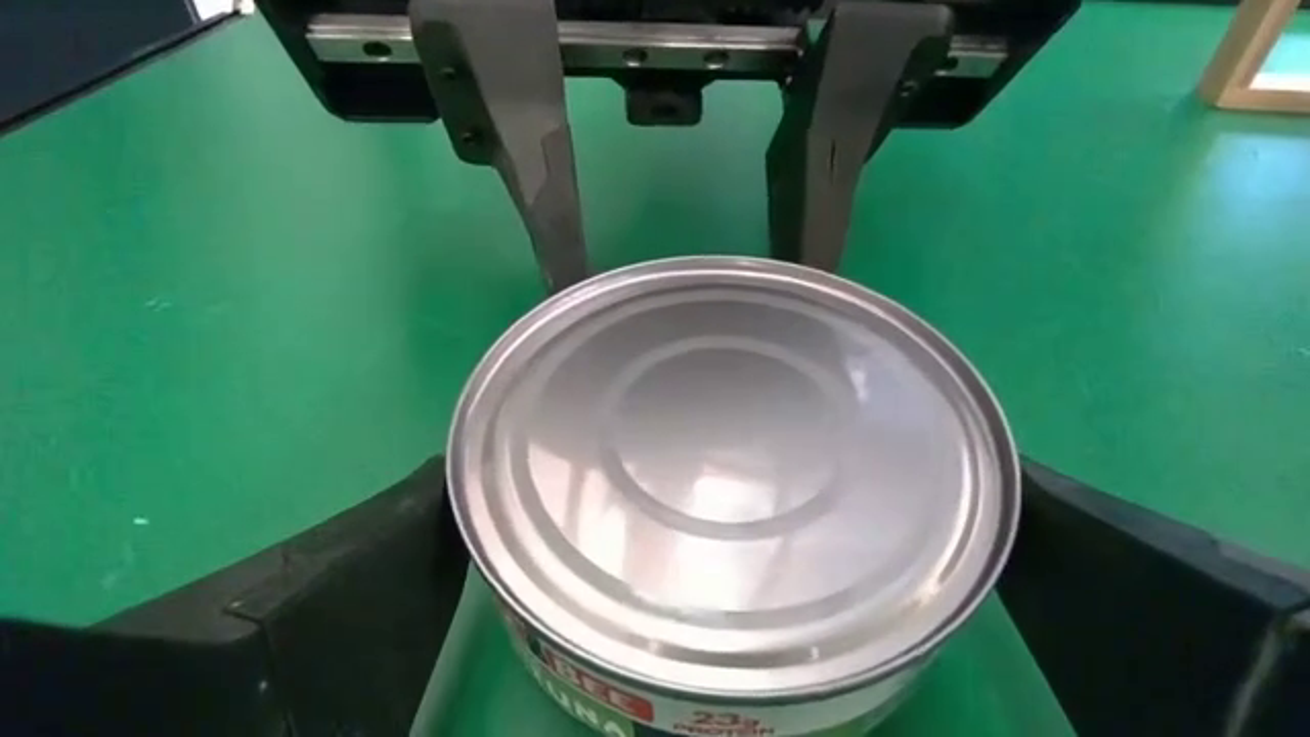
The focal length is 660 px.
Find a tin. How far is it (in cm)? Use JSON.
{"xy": [733, 461], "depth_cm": 9.1}
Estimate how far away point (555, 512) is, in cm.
8.6
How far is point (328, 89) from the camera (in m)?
0.155
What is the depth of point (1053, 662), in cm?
8.5
